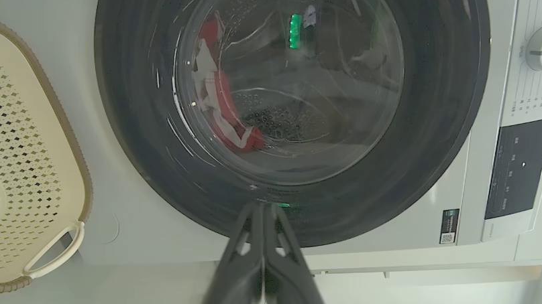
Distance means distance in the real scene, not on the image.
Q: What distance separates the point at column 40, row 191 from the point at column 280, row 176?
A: around 348 mm
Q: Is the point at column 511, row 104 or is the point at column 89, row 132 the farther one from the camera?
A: the point at column 89, row 132
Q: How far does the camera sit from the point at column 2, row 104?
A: around 409 mm
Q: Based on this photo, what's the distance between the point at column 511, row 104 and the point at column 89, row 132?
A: around 536 mm
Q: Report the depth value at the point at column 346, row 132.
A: around 477 mm
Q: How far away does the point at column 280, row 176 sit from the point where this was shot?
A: around 493 mm
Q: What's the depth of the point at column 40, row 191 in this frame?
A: around 457 mm
